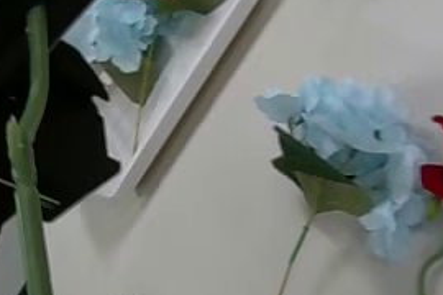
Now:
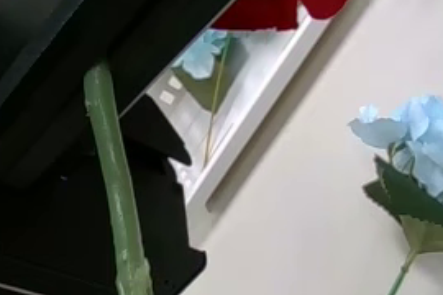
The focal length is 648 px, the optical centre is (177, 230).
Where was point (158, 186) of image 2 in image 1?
[83, 116]
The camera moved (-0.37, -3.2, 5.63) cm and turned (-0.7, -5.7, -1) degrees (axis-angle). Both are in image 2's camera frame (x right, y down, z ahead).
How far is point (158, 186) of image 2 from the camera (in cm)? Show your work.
In image 1: (83, 116)
Lens distortion: small
With the camera's turn undone = (83, 116) rotated by (0.7, 5.7, 1) degrees = (150, 108)
Disparity in y = 108 - 186 = -78 px
Pixels from centre = 108 - 230 = -122 px
Depth = (focal length × move down - pixels from centre × move ahead) / disparity = (648 × (-3.2) - (-122) × 5.63) / (-78) = (-2073.6 - (-686.86)) / (-78) = -1386.74 / (-78) = 17.8 cm
